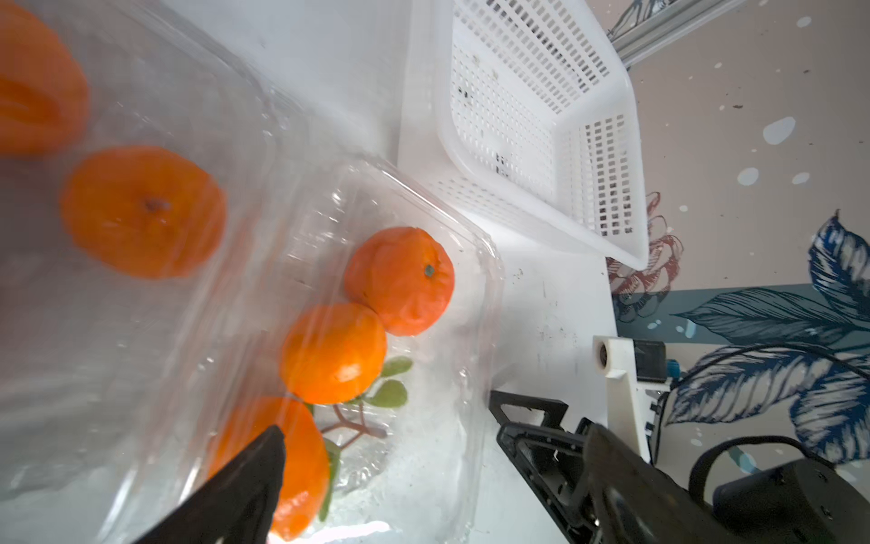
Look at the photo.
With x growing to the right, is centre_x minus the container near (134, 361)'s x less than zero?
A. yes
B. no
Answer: B
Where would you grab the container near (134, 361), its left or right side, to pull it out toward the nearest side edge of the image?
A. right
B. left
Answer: B
